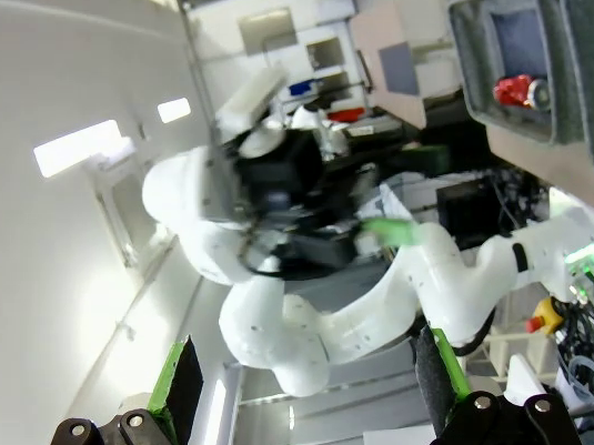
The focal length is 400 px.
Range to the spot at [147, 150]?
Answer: 3.32 m or so.
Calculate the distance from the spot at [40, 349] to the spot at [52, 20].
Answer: Best guess: 2.14 m.
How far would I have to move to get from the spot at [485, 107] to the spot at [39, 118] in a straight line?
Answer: roughly 2.25 m
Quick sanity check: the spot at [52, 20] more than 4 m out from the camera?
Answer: nope
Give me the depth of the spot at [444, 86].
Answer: Its depth is about 2.62 m.
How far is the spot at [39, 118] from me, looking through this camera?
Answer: Close to 1.95 m.
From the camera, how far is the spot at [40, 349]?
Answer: About 1.56 m.
